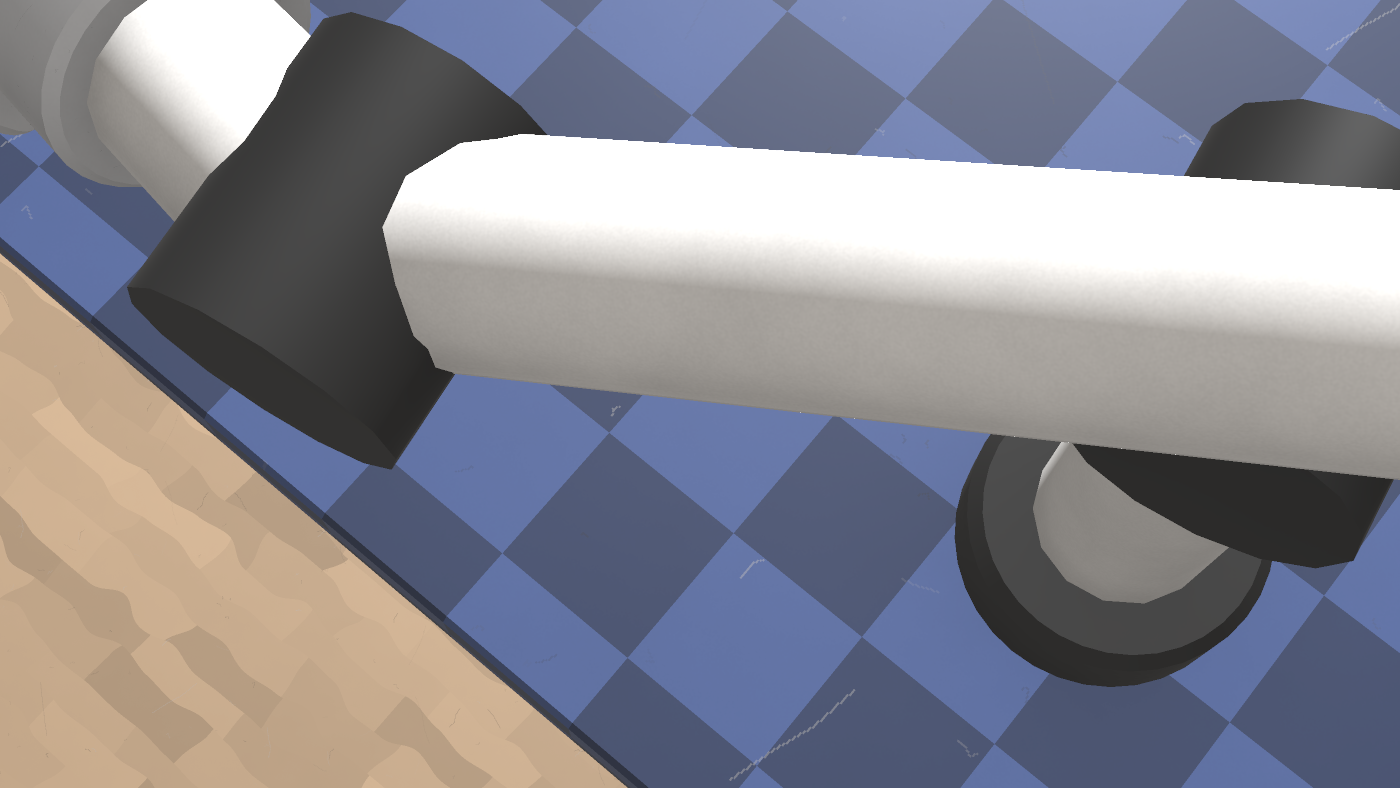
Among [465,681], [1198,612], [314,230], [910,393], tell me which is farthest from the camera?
[465,681]

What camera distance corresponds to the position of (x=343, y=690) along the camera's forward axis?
4.722 ft

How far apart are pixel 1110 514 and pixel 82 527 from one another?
3.712 feet

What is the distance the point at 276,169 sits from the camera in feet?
1.34

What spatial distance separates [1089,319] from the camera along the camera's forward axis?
1.167 feet

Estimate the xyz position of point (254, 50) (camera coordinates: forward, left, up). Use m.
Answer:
(0.436, 0.099, 0.077)

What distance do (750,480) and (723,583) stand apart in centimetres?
3.4

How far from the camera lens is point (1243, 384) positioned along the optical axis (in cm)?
34.9

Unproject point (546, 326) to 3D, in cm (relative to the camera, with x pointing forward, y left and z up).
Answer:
(39.7, 3.1, 1.4)

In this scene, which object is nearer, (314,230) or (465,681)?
(314,230)

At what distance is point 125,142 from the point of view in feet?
1.46

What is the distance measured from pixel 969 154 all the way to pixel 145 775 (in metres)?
0.98

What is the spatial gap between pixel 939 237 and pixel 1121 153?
299 millimetres

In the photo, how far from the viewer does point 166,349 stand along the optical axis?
2.039 feet

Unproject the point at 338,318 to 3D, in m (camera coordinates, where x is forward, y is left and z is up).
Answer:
(0.400, 0.074, 0.015)

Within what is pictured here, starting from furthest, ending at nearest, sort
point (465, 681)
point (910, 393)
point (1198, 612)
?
point (465, 681), point (1198, 612), point (910, 393)

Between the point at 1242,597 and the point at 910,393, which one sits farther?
the point at 1242,597

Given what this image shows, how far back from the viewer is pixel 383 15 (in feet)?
2.16

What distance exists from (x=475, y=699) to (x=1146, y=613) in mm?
937

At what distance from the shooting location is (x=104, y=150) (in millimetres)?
466

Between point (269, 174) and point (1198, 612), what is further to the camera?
point (1198, 612)

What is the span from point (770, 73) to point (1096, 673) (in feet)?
0.74

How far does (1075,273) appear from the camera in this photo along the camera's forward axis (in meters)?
0.36
